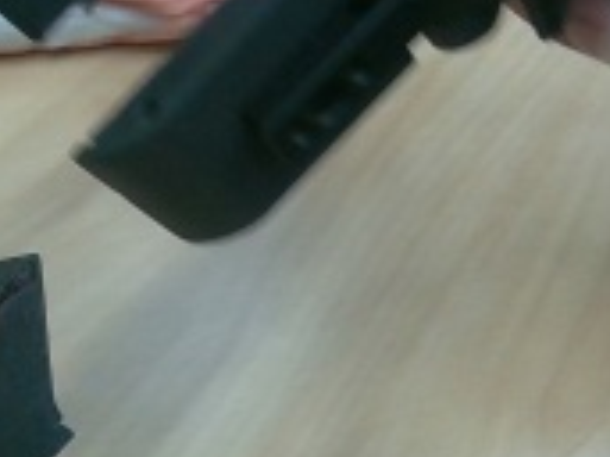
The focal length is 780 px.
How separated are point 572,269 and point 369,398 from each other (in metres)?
0.101

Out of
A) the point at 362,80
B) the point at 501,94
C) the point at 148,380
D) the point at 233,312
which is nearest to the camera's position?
the point at 362,80

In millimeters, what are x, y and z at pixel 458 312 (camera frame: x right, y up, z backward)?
(56, -31, -282)

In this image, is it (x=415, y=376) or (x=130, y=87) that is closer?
(x=415, y=376)

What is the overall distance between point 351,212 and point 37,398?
0.741ft

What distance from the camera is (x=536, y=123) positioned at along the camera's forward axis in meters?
0.353

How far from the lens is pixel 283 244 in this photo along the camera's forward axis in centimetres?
29.5

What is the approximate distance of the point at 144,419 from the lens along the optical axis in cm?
24.4

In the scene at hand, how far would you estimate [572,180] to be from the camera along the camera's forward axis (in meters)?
0.332

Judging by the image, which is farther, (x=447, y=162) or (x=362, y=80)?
(x=447, y=162)

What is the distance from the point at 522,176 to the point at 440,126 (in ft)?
0.139

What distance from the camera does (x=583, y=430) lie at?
0.840 feet

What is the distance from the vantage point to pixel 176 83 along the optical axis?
113mm

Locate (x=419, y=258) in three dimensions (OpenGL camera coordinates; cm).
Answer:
(4.4, -1.2, -29.7)

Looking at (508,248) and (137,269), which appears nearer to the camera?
(137,269)

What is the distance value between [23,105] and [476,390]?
0.717 feet

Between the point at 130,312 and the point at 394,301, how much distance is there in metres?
0.095

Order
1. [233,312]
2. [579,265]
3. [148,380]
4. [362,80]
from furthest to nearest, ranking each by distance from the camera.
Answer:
[579,265] → [233,312] → [148,380] → [362,80]

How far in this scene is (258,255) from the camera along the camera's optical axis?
0.953 ft

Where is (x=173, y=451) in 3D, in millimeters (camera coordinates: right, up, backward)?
(-41, -70, -238)

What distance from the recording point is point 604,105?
36.6cm

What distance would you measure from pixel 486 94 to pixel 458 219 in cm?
8.0

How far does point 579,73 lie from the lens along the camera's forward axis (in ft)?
1.242
